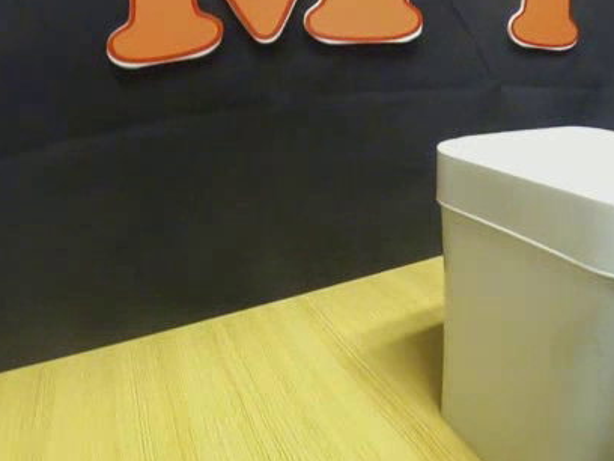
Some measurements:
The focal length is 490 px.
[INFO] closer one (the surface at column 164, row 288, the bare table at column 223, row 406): The bare table at column 223, row 406
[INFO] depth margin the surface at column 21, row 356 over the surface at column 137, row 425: 73 mm
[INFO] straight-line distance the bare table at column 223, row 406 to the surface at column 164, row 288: 172 mm
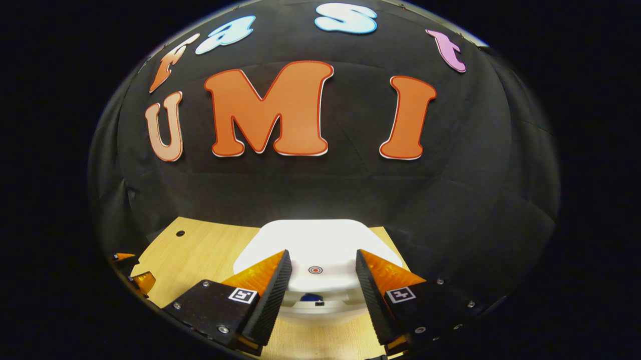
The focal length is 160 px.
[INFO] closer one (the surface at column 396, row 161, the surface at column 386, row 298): The surface at column 386, row 298
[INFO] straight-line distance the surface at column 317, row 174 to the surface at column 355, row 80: 310 mm
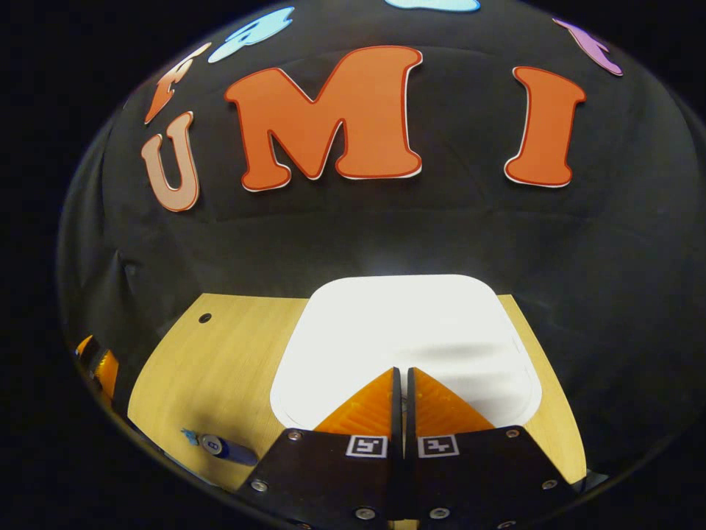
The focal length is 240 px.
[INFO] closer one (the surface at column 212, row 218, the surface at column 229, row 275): The surface at column 212, row 218
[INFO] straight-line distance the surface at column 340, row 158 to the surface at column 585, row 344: 775 mm
